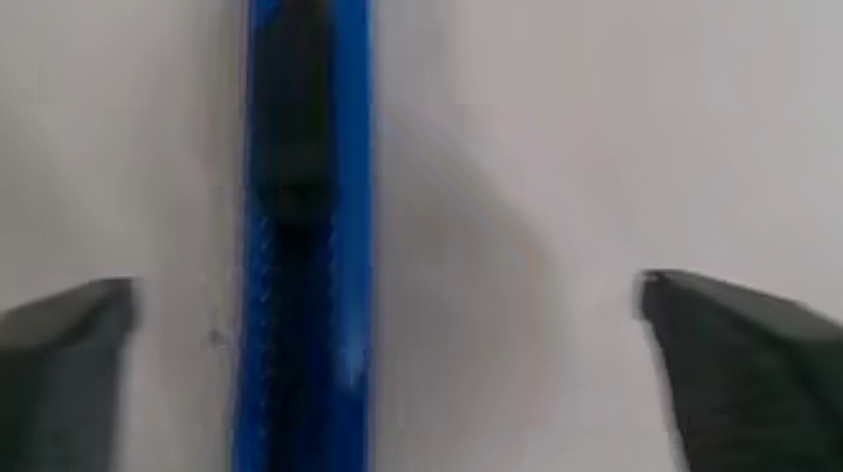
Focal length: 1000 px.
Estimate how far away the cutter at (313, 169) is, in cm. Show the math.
Real size: about 1.4 cm
Endpoints: (244, 169), (371, 170)
Size in the image = sqrt((371 - 244)^2 + (170 - 169)^2) = 127 px
Depth = focal length * real size / size in the image = 1000 * 1.4 / 127 = 11.0 cm
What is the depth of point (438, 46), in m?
0.128
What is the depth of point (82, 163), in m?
0.124
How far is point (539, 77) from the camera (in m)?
0.127
